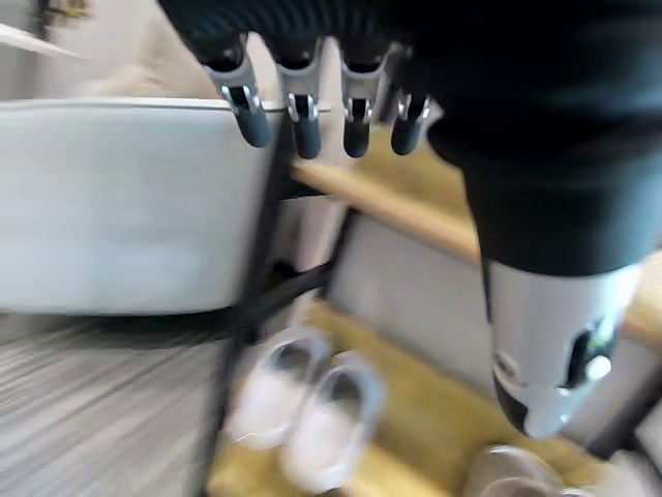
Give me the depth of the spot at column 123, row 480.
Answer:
24.2 inches
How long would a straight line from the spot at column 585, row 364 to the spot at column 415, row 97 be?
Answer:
4.7 inches
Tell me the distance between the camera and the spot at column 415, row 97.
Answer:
5.5 inches
